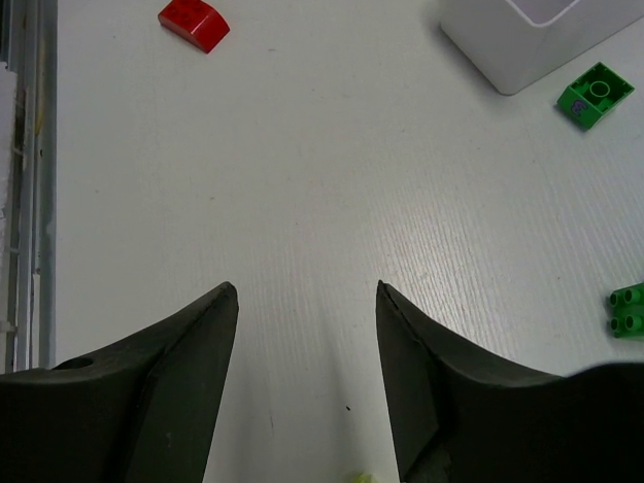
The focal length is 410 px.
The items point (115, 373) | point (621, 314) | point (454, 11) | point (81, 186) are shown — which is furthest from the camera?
point (81, 186)

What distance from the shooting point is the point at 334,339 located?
10.95 inches

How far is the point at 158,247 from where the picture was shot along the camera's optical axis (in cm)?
31.5

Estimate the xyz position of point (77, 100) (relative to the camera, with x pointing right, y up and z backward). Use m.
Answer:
(-0.223, 0.129, -0.367)

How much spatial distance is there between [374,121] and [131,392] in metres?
0.292

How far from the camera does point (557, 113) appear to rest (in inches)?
12.03

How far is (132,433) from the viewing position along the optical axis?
0.224 ft

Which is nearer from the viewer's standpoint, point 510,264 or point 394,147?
point 510,264

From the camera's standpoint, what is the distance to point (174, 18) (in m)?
0.355

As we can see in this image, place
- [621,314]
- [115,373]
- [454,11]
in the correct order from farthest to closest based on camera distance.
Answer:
[454,11] > [621,314] > [115,373]

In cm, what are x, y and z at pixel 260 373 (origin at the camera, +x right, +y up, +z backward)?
(-4.3, -9.1, -27.7)

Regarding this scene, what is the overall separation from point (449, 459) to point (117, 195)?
0.335 m

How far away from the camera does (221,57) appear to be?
1.182ft

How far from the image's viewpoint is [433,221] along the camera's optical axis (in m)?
0.294

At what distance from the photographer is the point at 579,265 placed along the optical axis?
272mm

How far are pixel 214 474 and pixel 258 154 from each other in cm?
23.4

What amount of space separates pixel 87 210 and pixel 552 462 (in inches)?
14.43

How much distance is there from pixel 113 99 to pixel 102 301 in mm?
183

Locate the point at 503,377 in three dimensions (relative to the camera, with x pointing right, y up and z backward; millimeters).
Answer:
(31, -23, -67)

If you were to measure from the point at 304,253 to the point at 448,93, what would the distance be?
0.566 feet

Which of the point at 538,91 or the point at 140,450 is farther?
the point at 538,91

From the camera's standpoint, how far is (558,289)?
0.269 m

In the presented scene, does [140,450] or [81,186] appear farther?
[81,186]
